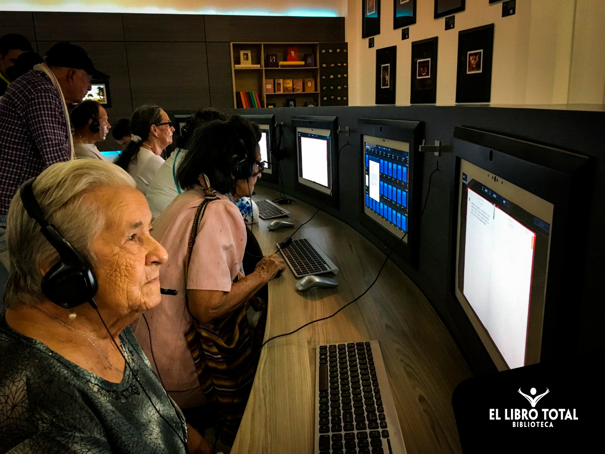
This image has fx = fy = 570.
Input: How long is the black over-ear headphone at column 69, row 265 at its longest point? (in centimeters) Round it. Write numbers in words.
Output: twenty centimetres
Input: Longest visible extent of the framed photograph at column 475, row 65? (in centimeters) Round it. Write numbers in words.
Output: forty-five centimetres
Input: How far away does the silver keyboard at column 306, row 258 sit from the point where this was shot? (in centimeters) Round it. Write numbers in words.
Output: one hundred eighty-seven centimetres
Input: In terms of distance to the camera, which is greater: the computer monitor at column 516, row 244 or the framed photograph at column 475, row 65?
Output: the framed photograph
